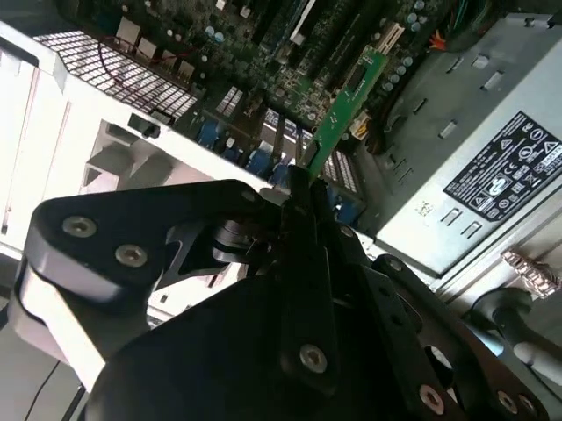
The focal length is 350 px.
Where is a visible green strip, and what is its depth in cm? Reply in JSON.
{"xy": [348, 104], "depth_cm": 15.9}
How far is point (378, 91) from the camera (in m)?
0.341
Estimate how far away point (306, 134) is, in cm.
35.1
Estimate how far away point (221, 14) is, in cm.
31.3
